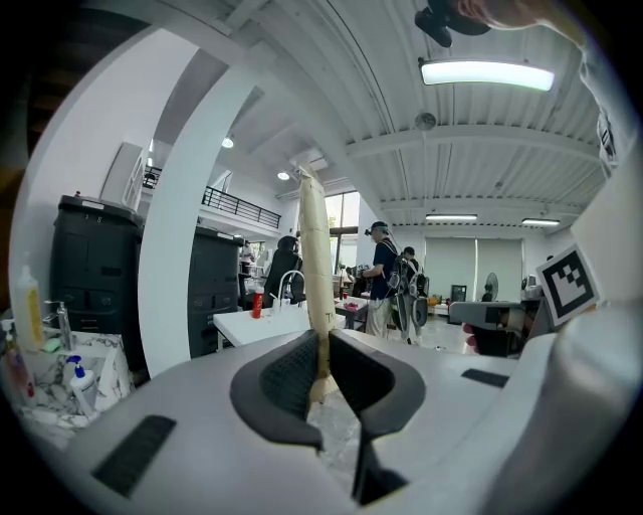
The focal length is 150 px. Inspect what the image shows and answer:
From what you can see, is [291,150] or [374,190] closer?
[374,190]

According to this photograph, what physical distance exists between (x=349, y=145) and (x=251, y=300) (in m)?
2.21

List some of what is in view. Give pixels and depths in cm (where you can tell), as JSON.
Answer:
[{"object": "wide white pillar", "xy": [186, 252], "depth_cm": 51.2}, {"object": "long bright lamp", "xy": [487, 73]}]

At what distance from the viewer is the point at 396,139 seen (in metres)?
1.38

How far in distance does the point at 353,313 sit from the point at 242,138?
240.98 inches

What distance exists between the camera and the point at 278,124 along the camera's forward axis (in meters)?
3.63

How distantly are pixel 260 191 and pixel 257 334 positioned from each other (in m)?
6.72

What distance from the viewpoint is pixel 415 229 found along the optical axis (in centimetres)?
418.4

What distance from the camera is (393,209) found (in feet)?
10.16

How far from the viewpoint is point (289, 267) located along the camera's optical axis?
5.243 ft

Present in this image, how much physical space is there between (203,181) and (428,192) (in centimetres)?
333.4

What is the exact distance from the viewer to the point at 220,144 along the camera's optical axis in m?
0.56

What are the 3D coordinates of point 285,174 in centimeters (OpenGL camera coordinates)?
(-145.1, 347.1, -572.5)

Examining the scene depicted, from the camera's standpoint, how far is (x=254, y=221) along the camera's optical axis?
19.317 ft

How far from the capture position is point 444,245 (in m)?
3.80

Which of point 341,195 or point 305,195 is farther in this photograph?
point 341,195

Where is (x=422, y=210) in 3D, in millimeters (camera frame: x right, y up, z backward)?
(2254, 1070, -2946)
